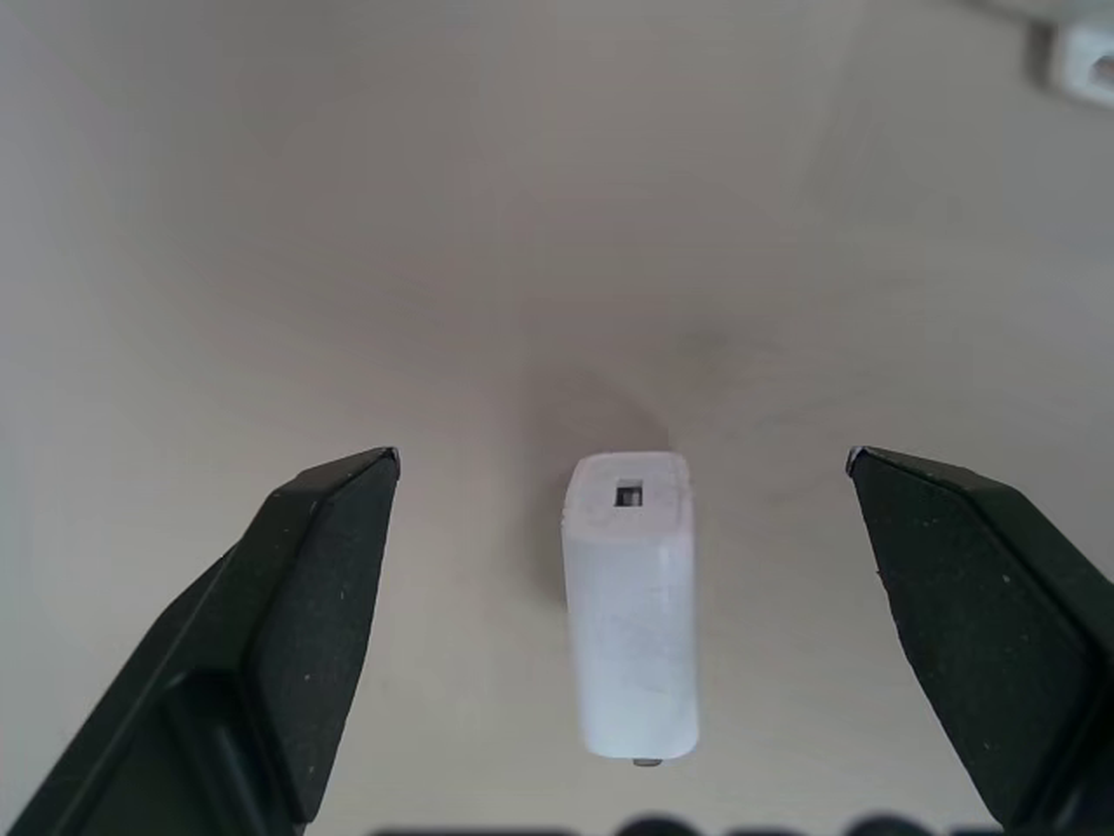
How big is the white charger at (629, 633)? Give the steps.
True size ~ 6.2 cm
Edge pixels: (625, 451), (633, 760)
Apparent size = sqrt((633 - 625)**2 + (760 - 451)**2) = 309 px
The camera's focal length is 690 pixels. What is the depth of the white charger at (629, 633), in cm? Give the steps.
Depth = focal length * true size / apparent size = 690 * 6.2 / 309 = 13.8 cm
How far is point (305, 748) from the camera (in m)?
0.07
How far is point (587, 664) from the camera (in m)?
0.14
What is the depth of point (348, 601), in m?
0.08
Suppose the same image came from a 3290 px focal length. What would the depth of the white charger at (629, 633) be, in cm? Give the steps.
Depth = focal length * true size / apparent size = 3290 * 6.2 / 309 = 66.0 cm
